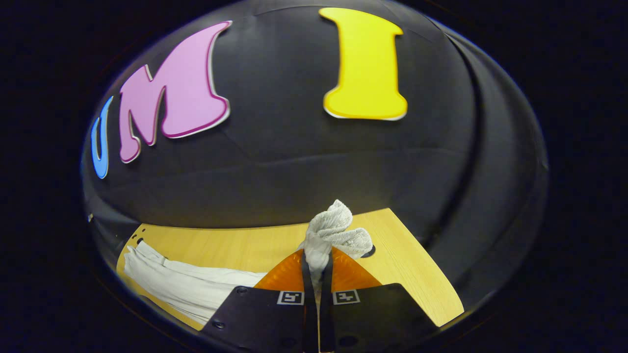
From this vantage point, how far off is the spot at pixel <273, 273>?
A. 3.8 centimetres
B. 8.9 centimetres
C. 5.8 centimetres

B.

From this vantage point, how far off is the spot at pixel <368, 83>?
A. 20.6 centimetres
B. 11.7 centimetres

A.

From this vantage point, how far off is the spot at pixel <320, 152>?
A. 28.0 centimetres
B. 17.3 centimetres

A.

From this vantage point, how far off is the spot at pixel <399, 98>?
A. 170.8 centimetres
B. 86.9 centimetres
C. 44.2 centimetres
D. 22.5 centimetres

D.

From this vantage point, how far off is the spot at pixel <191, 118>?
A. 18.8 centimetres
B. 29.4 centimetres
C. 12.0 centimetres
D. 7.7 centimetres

A.

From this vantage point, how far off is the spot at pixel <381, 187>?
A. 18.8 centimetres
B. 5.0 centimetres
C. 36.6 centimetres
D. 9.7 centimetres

C.

